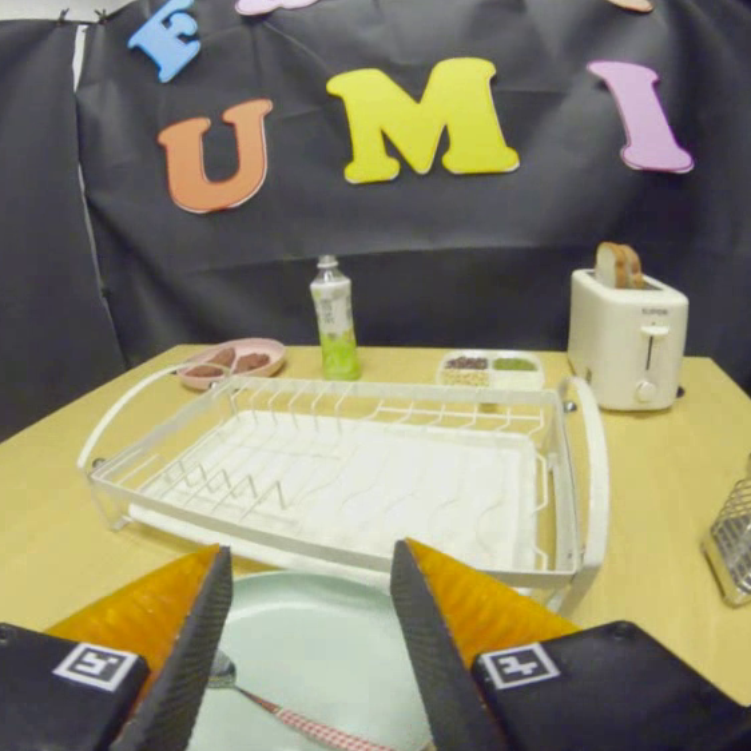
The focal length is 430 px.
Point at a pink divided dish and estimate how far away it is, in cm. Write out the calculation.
Position in the image: (234, 364)
Edges: (177, 375), (285, 350)
Apparent size = √((285 - 177)² + (375 - 350)²) = 111 px
Real size ≈ 21.4 cm
Distance from the camera = focal length · real size / apparent size = 430 · 21.4 / 111 = 82.9 cm
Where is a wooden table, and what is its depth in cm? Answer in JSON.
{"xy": [11, 532], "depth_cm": 34.8}
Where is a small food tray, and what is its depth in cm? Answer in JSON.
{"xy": [491, 369], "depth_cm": 66.0}
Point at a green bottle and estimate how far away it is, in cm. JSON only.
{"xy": [333, 320], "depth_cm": 64.3}
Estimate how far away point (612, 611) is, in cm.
19.0
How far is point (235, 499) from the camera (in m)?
0.383
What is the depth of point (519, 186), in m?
0.668
